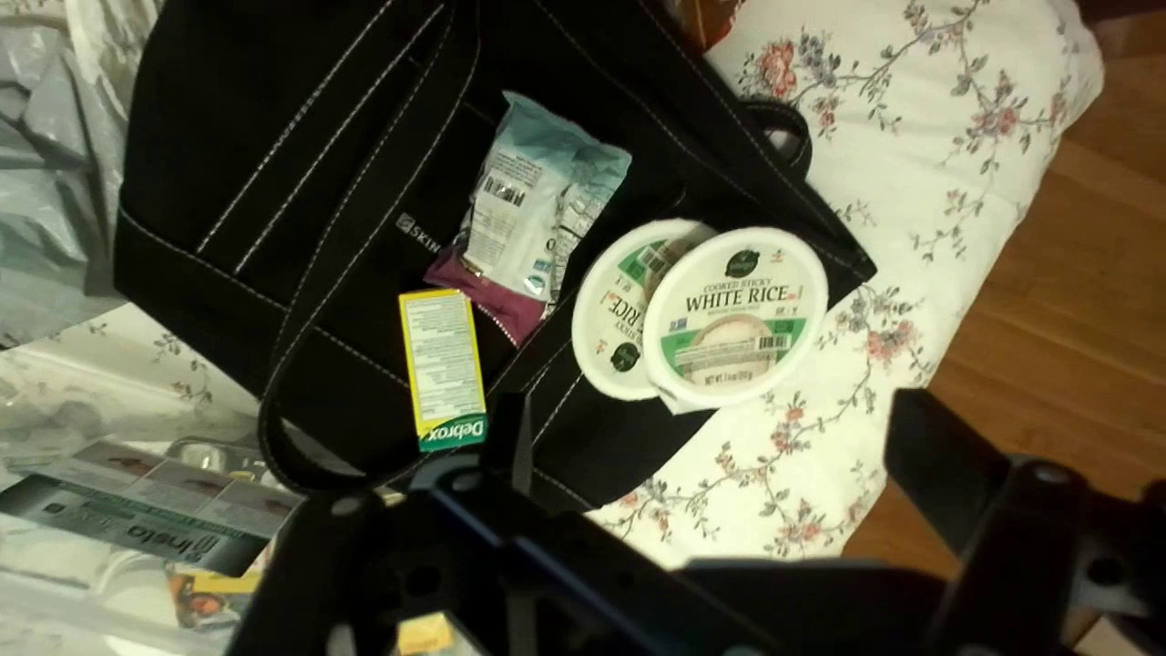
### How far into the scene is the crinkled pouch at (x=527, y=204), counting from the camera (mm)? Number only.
397

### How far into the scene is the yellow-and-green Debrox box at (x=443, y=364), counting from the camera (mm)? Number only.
439

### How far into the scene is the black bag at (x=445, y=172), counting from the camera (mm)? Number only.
454

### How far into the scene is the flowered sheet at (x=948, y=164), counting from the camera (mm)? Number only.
484

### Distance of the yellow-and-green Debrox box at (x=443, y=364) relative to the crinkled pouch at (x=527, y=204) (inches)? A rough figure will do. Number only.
5

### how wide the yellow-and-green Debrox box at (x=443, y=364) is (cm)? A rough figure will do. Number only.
5

